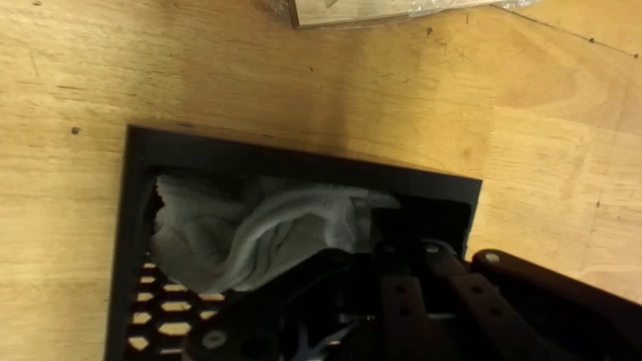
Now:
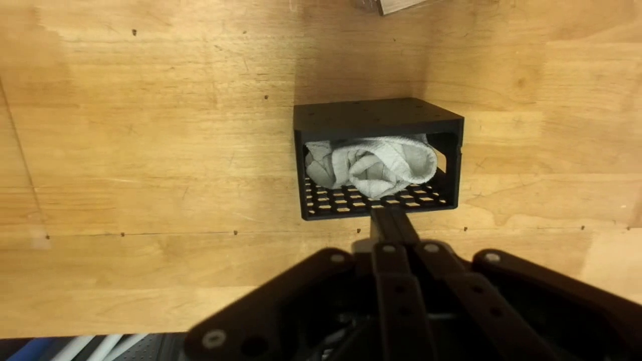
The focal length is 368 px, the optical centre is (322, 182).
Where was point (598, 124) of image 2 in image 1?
[540, 211]
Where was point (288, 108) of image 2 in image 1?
[120, 155]
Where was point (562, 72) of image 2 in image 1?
[508, 145]
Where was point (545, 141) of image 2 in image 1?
[490, 230]
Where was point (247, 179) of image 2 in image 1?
[18, 285]
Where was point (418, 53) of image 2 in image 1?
[344, 95]
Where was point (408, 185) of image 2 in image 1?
hidden
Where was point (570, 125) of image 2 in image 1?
[515, 211]
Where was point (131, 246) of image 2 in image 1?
out of view
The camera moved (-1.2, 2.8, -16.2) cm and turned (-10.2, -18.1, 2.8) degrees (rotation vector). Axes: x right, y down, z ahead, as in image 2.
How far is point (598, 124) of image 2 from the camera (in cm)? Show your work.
In image 1: (540, 211)
Lens distortion: small
With the camera's turn undone = (540, 211) rotated by (10.2, 18.1, -2.8) degrees = (743, 126)
Disparity in x = 743 − 598 = 145 px
Pixels from centre = 743 − 322 = 421 px
Depth = (focal length × move right − pixels from centre × move ahead) / disparity = (368 × (-1.2) − 421 × (-16.2)) / 145 = (-441.6 − (-6820.2)) / 145 = 6378.6 / 145 = 44.0 cm
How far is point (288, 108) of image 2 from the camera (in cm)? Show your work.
In image 1: (120, 155)
Lens distortion: small
With the camera's turn undone = (120, 155) rotated by (10.2, 18.1, -2.8) degrees = (247, 100)
Disparity in x = 247 − 288 = -41 px
Pixels from centre = 247 − 322 = -75 px
Depth = (focal length × move right − pixels from centre × move ahead) / disparity = (368 × (-1.2) − (-75) × (-16.2)) / (-41) = (-441.6 − 1215) / (-41) = -1656.6 / (-41) = 40.4 cm
